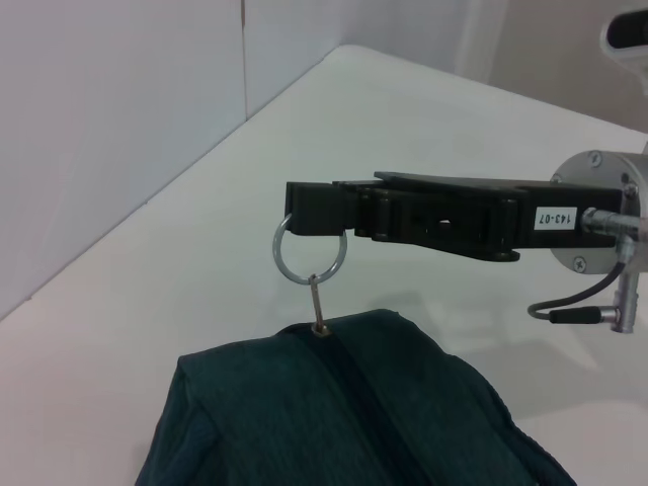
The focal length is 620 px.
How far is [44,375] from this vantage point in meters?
0.43

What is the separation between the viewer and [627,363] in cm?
46.8

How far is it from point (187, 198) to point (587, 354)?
35.7 cm

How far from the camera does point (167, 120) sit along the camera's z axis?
530mm

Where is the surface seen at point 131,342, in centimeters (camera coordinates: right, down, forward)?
(-13.6, 7.0, 45.1)

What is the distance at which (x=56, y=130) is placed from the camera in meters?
0.43

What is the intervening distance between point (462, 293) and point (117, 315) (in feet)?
0.89

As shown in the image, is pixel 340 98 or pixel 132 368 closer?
pixel 132 368

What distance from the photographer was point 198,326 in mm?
466

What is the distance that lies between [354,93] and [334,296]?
297mm

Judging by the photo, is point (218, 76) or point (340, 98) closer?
point (218, 76)

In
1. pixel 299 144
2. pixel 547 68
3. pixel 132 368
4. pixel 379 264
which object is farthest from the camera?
pixel 547 68

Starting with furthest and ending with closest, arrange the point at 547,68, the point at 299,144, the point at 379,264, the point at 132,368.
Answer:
the point at 547,68
the point at 299,144
the point at 379,264
the point at 132,368

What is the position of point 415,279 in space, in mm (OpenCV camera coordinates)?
(81, 28, 514)

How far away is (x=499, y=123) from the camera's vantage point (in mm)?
679

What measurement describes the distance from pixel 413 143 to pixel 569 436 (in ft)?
1.09

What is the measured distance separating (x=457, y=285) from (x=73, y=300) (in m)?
0.30

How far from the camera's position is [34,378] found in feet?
1.40

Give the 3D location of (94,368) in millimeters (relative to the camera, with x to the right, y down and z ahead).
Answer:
(-156, 85, 435)

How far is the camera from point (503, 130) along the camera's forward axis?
67.1 cm

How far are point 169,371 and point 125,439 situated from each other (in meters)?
0.06

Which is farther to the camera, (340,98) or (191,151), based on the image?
(340,98)

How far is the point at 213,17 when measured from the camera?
0.53 metres
